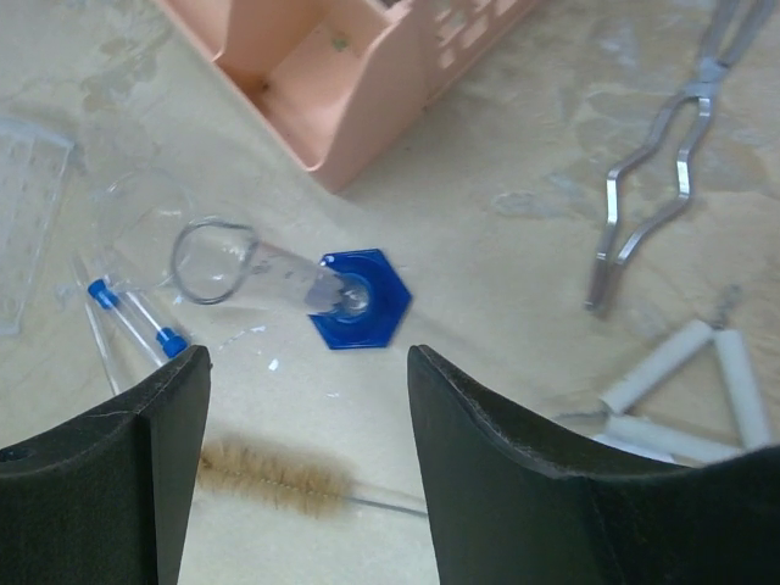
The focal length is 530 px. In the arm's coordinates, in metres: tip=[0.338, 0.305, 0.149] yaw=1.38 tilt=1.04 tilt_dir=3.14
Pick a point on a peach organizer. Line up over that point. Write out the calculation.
Peach organizer: pixel (336, 66)
Spot straight below the gripper: (386, 357)
Error right in the picture ~ -0.024 m
Error up in the picture ~ 0.159 m
Picture right, in the arm's axes = (cos(yaw), sin(yaw)) = (cos(1.38), sin(1.38)) = (0.190, 0.982)
Picture up, in the arm's axes = (-sin(yaw), cos(yaw)) = (-0.982, 0.190)
Move = error right * picture right + error up * picture up = -0.024 * (0.190, 0.982) + 0.159 * (-0.982, 0.190) = (-0.161, 0.007) m
Target = tip + move = (0.338, 0.305) + (-0.161, 0.007) = (0.177, 0.312) m
Length of the move = sqrt((-0.161)**2 + 0.007**2) = 0.161 m
Lined up before moving (within 0.02 m)? 0.161 >= 0.02, so no
